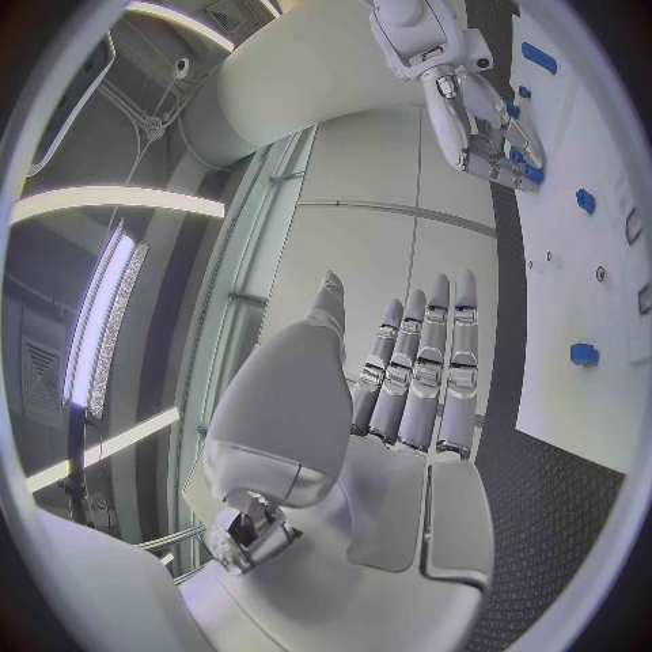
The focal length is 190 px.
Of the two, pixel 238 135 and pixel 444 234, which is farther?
pixel 238 135

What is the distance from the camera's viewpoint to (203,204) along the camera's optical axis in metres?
1.191

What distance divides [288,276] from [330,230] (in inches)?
15.43

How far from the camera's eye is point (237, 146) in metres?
1.411

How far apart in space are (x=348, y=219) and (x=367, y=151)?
1.881 feet

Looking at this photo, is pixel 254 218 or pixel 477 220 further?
pixel 254 218

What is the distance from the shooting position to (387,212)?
42.51 inches

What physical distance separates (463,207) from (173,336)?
7.883 feet

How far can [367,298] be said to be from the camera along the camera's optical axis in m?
1.034

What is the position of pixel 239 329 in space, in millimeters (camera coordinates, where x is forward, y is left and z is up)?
(1543, 803, -3)

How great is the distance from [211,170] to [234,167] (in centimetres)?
26.7

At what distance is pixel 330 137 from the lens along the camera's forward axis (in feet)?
4.573

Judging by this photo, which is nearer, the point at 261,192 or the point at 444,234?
the point at 444,234

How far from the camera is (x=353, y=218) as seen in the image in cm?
116.6

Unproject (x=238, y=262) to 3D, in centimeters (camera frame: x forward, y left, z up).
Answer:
(167.1, 90.7, 52.6)

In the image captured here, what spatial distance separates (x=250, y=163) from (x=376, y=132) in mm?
1266

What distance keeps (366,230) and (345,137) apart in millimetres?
894

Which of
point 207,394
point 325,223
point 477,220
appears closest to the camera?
point 477,220

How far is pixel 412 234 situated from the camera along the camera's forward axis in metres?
0.996

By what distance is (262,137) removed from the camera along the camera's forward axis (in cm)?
141.3

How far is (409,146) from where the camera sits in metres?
1.092

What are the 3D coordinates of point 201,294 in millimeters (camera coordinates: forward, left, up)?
(1369, 1104, 241)

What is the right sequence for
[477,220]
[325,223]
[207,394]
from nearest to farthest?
1. [477,220]
2. [325,223]
3. [207,394]
